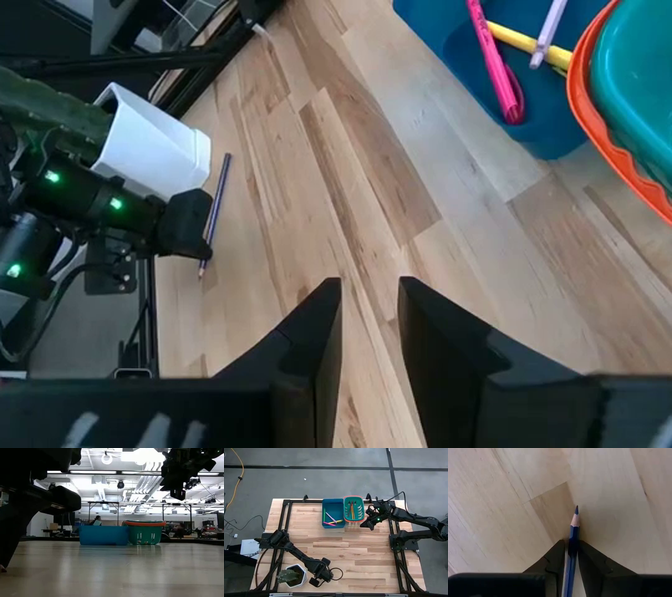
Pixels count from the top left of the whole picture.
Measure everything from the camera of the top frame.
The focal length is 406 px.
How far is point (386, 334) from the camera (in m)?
0.32
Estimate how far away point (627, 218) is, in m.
0.24
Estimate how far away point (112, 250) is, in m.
0.37
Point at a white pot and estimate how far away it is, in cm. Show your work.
Location: (153, 137)
Opposite edges: (109, 129), (206, 179)
Apparent size = sqrt((206 - 109)^2 + (179 - 129)^2) = 109 px
Real size: about 13.8 cm
Depth = focal length * real size / apparent size = 406 * 13.8 / 109 = 51.4 cm
